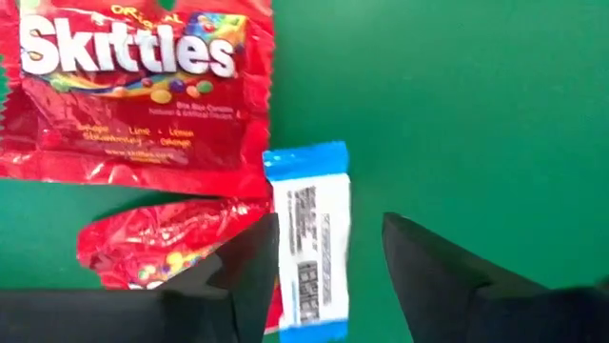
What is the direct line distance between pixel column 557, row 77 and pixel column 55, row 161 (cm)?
~19.7 cm.

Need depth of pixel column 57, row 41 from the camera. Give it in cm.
~8.8 cm.

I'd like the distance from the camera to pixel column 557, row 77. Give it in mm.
~130 mm.

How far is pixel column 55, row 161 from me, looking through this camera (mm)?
~103 mm.

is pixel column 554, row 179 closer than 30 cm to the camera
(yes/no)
Yes.

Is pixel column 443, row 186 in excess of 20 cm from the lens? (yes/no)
No.

